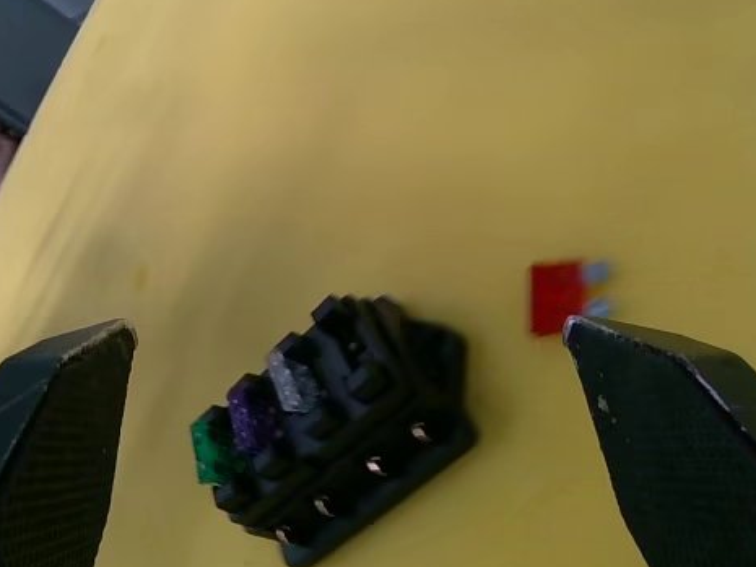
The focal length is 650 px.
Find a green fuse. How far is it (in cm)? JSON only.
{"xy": [218, 460], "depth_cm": 16.3}
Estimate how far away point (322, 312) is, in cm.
15.9
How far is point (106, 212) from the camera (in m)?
0.344
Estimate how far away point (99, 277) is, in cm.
31.4
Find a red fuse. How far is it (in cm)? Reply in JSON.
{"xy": [561, 286], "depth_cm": 13.9}
